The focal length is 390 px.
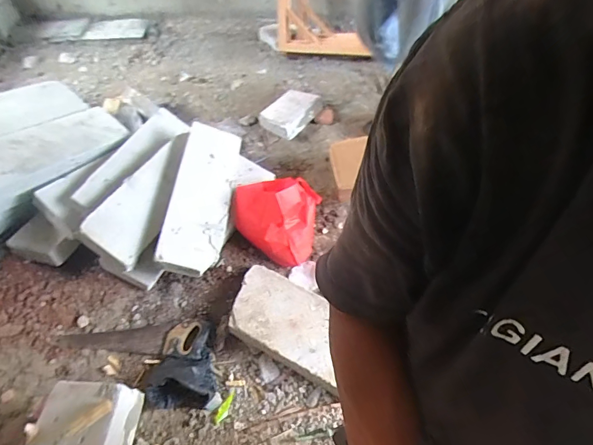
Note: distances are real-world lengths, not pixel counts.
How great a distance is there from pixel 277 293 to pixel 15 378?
2.848 feet

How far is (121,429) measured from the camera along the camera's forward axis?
0.99 m

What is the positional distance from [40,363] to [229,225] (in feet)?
2.44

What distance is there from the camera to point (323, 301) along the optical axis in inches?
52.77

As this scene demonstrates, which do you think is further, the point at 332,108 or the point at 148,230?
the point at 332,108

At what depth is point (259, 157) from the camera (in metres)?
1.81

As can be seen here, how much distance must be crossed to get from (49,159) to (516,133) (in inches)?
61.30

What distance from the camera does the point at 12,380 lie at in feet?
4.08

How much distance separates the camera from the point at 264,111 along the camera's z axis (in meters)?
1.91

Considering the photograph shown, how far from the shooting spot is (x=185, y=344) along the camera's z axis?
4.175 feet

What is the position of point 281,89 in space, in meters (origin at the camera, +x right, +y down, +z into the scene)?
(-0.083, -0.736, 2.175)

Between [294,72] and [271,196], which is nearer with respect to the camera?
[271,196]

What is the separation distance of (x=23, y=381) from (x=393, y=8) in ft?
6.30

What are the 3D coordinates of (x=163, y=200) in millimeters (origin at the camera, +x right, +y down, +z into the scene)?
(-492, -83, 1460)

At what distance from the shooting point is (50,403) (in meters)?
1.00

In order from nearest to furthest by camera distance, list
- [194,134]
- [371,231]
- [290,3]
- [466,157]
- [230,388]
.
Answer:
[466,157]
[371,231]
[230,388]
[194,134]
[290,3]

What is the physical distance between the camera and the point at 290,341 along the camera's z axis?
4.009 ft

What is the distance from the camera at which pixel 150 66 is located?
2.47 metres

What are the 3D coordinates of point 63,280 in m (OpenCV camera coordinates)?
(-0.808, 0.199, 1.365)

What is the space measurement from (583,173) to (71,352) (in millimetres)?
1470

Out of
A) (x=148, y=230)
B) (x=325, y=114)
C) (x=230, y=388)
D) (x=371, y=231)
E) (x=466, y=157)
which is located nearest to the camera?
(x=466, y=157)

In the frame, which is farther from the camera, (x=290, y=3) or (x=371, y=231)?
(x=290, y=3)

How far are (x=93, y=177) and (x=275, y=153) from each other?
2.590 ft
